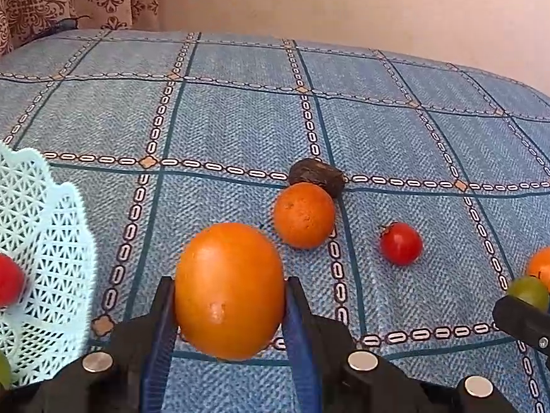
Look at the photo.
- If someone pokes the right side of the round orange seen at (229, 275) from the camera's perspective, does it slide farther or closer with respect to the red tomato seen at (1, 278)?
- closer
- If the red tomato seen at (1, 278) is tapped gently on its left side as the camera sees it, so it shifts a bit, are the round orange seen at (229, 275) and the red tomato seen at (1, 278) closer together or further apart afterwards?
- closer together
